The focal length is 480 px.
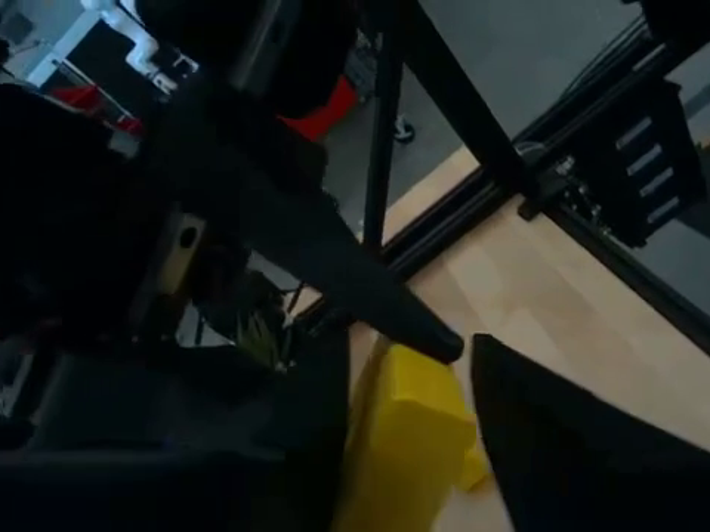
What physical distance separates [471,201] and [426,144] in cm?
202.0

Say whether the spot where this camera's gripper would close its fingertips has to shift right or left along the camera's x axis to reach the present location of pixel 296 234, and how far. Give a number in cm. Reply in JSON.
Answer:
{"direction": "left", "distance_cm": 2.9}

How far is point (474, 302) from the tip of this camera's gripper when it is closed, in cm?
40.5

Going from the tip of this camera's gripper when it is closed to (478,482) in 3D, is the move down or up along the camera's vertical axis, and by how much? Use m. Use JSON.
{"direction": "down", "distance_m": 0.150}

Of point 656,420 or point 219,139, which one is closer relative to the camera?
point 219,139

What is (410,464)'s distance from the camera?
8.2 cm

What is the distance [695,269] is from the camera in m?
0.981

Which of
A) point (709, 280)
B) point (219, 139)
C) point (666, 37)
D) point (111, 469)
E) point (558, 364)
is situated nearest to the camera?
point (111, 469)

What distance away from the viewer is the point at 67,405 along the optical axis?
121 mm

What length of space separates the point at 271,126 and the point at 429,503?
104 millimetres

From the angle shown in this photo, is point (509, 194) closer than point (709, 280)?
Yes

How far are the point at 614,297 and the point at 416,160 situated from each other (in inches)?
85.37

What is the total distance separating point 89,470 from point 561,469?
62 millimetres

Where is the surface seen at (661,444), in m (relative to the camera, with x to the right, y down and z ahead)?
(0.039, 0.023, 0.059)

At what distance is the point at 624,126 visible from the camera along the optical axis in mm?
503

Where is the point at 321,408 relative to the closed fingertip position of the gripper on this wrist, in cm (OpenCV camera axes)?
(-1.9, 0.3, -3.3)

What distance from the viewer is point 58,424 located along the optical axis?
4.69 inches

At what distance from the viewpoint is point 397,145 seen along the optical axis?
2743 mm

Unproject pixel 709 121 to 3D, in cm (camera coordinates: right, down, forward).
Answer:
(91.1, -37.1, 118.7)

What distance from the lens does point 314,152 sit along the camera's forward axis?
15.6 cm

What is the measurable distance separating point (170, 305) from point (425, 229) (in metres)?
0.483

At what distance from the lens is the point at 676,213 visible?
558 millimetres

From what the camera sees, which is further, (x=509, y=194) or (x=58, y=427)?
(x=509, y=194)

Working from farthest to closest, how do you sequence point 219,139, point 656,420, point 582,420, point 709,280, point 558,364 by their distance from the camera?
point 709,280
point 558,364
point 656,420
point 219,139
point 582,420

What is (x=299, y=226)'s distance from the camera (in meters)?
0.120

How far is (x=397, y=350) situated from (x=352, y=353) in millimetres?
485

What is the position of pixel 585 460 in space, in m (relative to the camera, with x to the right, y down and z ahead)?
(0.031, 0.026, 0.063)
